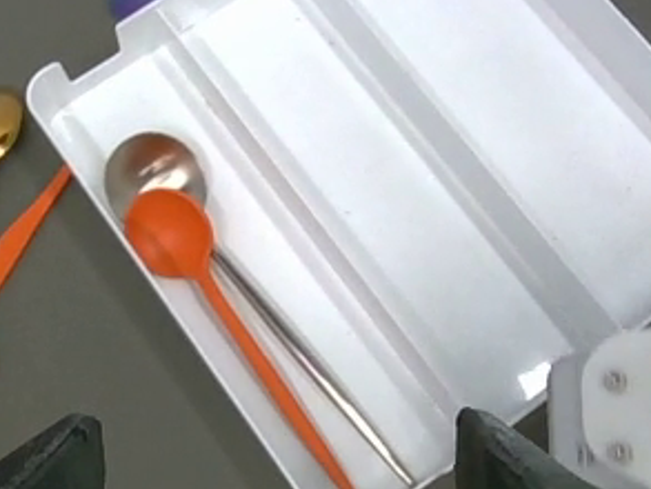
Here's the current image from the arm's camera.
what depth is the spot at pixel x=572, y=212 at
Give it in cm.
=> 44.5
